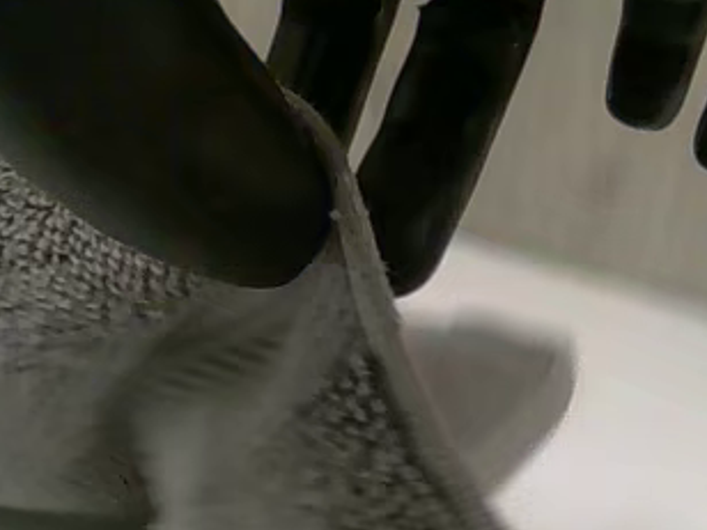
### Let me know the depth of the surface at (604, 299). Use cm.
~60.4 centimetres

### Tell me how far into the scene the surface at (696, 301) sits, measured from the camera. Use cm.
~62.2 centimetres

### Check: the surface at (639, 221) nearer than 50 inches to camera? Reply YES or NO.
YES

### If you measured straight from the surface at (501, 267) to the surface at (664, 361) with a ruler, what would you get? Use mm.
~150 millimetres

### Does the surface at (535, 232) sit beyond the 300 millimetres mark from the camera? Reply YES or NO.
YES

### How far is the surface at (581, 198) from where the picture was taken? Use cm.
~64.7 centimetres

